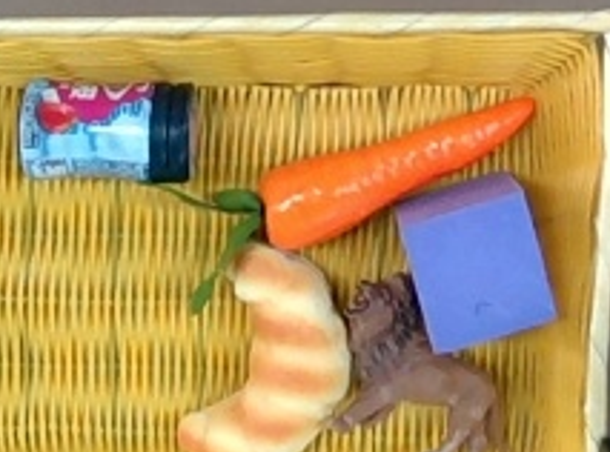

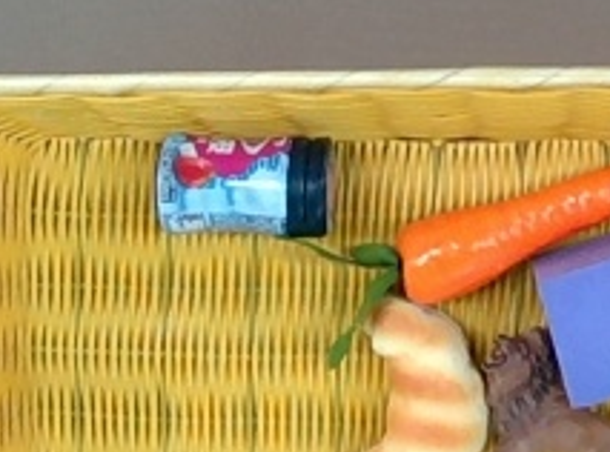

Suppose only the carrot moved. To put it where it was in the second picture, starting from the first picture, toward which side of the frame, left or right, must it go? right
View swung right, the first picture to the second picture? no
